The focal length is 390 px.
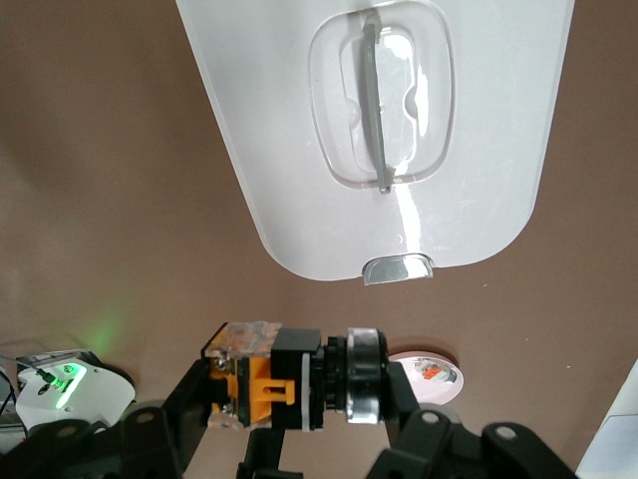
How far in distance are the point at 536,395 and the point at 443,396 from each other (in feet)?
0.657

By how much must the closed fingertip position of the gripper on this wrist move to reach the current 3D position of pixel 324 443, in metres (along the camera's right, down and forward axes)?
(0.016, 0.420, 0.763)

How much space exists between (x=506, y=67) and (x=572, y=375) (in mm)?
701

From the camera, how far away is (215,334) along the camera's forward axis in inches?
5.97

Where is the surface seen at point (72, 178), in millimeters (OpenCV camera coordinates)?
(-315, -83, 483)

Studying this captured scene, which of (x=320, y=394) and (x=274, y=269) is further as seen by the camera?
(x=274, y=269)

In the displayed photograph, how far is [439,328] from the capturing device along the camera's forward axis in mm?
649

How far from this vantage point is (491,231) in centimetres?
33.3

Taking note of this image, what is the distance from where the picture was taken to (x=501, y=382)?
29.46 inches

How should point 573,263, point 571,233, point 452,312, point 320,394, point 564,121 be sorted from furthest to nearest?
point 452,312
point 573,263
point 571,233
point 564,121
point 320,394

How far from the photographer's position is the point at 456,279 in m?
0.578

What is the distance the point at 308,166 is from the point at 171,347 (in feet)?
1.785

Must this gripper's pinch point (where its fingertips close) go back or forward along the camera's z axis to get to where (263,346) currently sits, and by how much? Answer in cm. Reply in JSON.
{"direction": "back", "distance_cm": 2.3}

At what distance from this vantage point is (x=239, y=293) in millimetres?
608

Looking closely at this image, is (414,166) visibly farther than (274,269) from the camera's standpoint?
No

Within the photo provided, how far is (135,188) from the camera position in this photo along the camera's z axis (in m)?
0.490

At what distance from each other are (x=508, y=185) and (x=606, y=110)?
218mm

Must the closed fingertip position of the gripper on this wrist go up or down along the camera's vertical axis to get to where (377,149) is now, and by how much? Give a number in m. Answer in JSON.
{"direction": "up", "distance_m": 0.127}

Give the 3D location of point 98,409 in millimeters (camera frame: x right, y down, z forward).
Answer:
(-430, 318, 735)

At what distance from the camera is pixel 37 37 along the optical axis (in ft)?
1.256

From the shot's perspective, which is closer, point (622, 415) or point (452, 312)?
point (452, 312)

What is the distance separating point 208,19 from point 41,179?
382mm

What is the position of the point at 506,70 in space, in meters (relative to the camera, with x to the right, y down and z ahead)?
(0.122, -0.114, 0.252)

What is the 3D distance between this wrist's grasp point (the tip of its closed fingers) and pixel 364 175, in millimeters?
186

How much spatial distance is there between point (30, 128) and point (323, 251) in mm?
379

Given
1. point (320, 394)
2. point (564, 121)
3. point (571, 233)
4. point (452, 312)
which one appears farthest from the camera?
point (452, 312)

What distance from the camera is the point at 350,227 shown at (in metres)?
0.330
